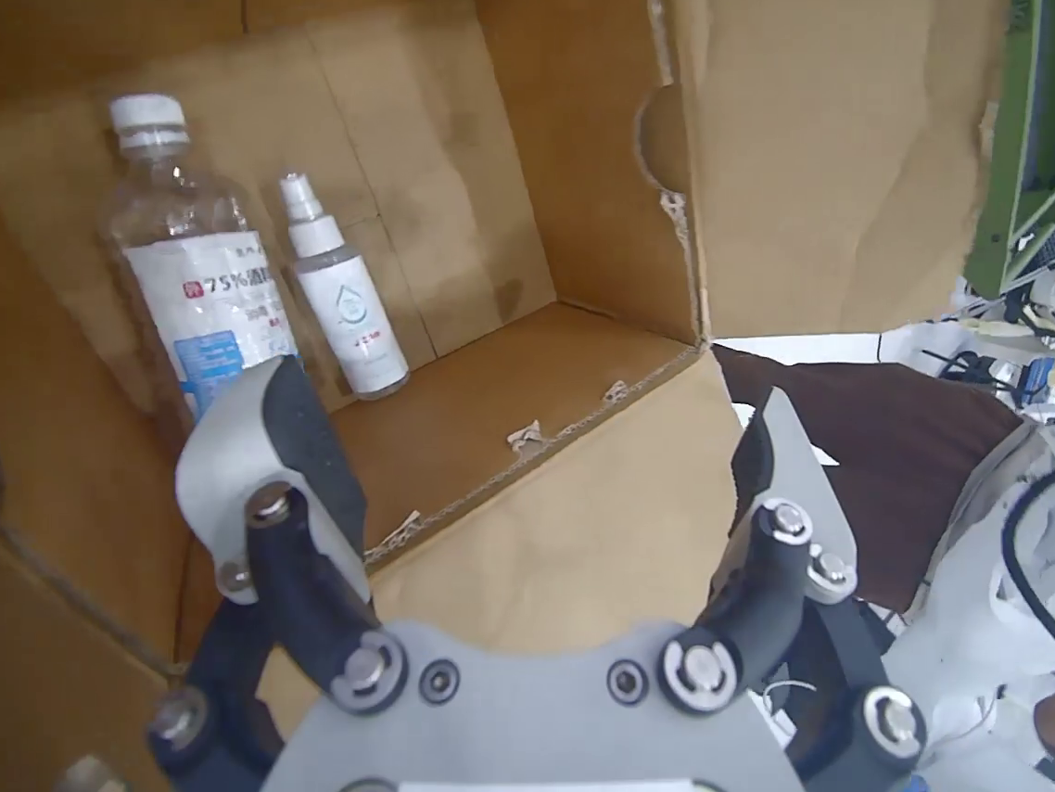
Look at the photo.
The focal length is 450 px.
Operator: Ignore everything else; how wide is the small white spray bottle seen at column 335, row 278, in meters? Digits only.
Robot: 0.039
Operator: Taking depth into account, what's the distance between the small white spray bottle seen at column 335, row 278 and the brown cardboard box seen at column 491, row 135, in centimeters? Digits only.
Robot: 15.6
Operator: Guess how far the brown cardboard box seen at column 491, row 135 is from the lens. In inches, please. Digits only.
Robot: 12.6
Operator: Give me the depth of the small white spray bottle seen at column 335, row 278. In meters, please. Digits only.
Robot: 0.263
